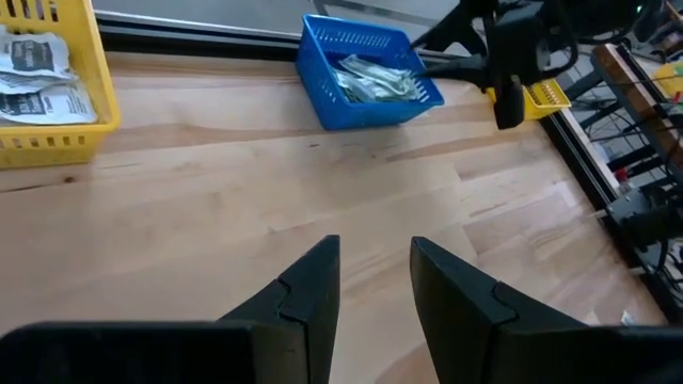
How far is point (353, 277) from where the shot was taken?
30.2cm

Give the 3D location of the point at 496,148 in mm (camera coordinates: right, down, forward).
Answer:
(237, -71, 533)

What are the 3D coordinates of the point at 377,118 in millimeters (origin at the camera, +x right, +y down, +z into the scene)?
(37, -83, 379)

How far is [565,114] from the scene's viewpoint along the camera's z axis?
0.72 metres

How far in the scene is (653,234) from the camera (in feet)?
1.87

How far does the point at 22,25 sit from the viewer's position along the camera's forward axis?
0.741 ft

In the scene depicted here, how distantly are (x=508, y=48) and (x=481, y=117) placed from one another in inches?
10.75

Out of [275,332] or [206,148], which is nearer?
[275,332]

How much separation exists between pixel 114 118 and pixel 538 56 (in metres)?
0.32

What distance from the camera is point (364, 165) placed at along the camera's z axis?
370 mm

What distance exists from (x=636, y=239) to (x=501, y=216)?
1.054ft

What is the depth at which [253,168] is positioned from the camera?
0.982 feet

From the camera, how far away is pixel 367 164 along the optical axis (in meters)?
0.37

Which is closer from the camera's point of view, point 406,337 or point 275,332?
point 275,332

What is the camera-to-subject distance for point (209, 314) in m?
0.23

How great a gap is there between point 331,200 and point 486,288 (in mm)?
260

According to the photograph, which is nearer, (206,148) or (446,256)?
(446,256)

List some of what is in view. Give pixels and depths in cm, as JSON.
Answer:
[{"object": "yellow bin", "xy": [48, 91], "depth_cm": 21.0}, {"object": "blue bin", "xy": [367, 73], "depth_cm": 38.9}]
